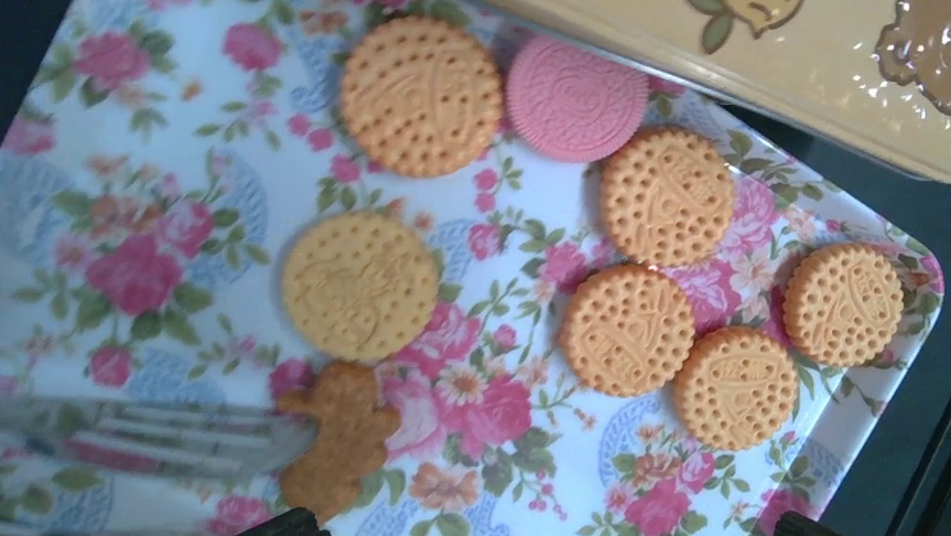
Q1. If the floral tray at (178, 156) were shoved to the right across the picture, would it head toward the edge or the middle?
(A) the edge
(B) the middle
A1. (B)

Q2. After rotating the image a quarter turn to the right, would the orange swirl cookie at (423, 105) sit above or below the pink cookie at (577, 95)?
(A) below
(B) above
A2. (B)

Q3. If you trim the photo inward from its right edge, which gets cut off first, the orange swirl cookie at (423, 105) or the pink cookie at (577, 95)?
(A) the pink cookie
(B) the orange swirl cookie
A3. (A)

